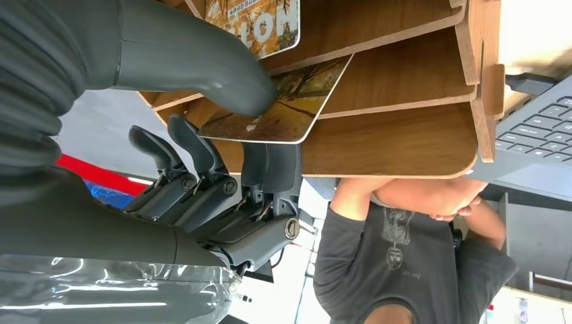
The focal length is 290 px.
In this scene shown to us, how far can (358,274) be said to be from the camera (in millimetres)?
736

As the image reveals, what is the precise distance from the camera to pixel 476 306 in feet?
2.329

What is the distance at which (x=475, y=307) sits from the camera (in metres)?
0.709

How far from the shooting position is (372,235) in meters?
0.778

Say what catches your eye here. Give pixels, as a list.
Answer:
- wooden card rack [398,138]

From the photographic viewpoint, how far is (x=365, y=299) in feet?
2.324

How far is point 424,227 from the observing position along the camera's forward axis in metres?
0.786
